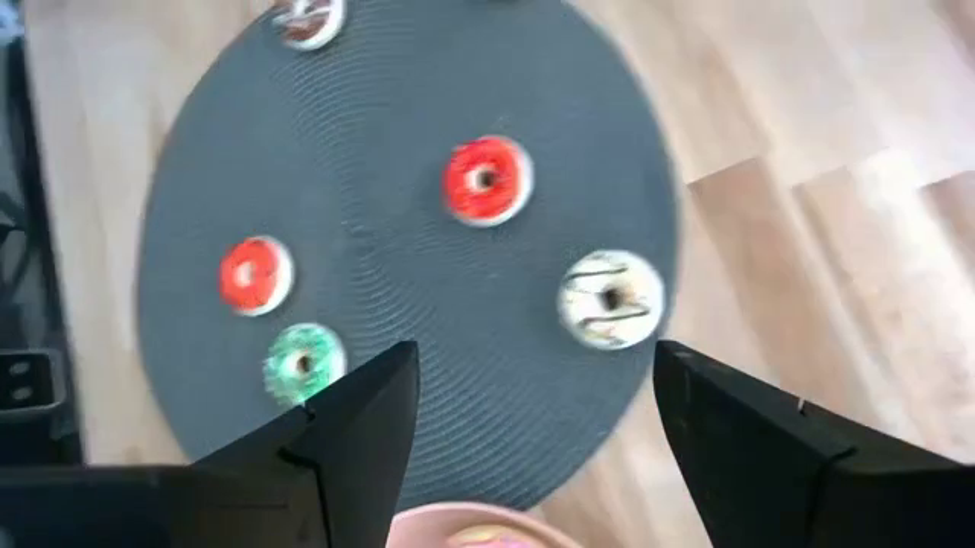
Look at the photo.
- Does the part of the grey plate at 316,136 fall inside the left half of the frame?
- Yes
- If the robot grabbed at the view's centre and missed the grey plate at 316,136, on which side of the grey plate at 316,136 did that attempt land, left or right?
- Right
